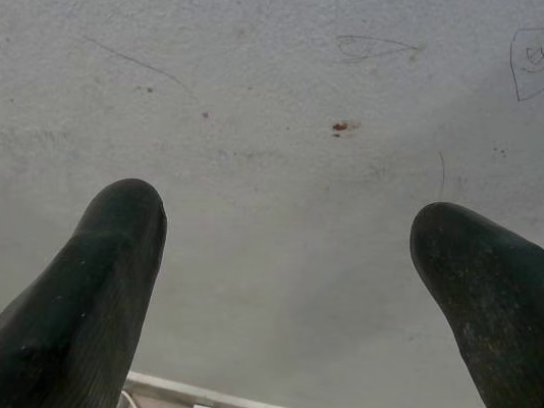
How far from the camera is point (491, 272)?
0.074 m

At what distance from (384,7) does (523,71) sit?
90 millimetres

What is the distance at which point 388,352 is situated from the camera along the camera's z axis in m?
0.484

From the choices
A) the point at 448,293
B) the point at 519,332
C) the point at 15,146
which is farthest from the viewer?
the point at 15,146

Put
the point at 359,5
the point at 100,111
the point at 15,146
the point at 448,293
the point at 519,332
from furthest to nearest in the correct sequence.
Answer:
1. the point at 15,146
2. the point at 100,111
3. the point at 359,5
4. the point at 448,293
5. the point at 519,332

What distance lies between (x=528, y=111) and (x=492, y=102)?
0.075 ft

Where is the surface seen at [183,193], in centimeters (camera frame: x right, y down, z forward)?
(-7.9, -0.9, 36.6)

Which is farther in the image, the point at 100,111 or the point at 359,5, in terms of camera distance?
the point at 100,111

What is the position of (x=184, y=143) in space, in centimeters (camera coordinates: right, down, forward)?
(-7.0, -4.8, 32.6)

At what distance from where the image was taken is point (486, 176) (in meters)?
0.295

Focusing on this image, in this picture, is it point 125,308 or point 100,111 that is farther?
point 100,111

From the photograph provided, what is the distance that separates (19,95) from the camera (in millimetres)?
324

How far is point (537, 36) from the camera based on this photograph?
22.6cm

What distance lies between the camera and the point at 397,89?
26.2 centimetres

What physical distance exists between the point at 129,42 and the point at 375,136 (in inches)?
7.03

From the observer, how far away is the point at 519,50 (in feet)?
0.764

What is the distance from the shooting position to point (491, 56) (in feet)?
0.781

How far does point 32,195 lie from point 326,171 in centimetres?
30.0

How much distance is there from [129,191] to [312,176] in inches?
9.51

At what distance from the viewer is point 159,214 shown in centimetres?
9.7

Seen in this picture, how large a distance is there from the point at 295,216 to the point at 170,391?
55.3 cm

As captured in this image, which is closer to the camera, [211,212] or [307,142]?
[307,142]

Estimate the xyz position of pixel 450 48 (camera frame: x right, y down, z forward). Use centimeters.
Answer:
(10.3, -9.0, 23.9)
